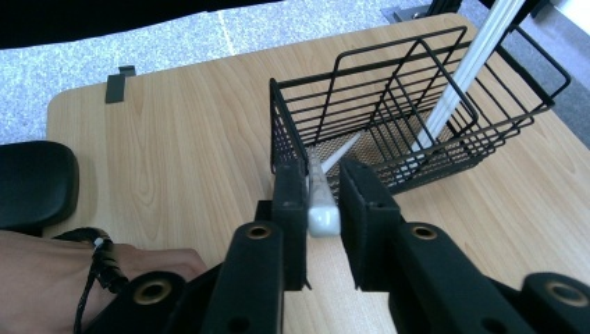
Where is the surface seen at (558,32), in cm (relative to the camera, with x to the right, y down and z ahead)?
(126.2, -64.2, 143.0)

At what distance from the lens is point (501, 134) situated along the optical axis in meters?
0.275

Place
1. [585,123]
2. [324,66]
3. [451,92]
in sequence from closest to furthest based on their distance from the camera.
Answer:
[451,92]
[324,66]
[585,123]

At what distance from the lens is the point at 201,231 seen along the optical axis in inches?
11.65

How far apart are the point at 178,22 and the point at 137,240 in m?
1.377

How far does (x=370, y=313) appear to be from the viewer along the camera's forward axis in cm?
26.6

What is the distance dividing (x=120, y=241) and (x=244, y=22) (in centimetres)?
134.1

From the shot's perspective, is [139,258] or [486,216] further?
[486,216]

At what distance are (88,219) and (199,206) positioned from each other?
4.26 inches

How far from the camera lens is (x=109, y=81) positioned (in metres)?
0.380

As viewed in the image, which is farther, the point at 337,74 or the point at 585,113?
the point at 585,113

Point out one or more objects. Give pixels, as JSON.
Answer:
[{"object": "white plastic chopstick", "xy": [322, 209]}, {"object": "black wire basket", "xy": [388, 105]}]

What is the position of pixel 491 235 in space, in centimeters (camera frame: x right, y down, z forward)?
(20.3, 7.0, 30.6)

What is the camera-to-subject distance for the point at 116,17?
1.125 metres

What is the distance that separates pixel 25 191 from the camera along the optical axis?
27.9cm

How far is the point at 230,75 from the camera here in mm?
396

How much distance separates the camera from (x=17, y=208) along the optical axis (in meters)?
0.271

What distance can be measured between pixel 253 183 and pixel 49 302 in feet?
0.617
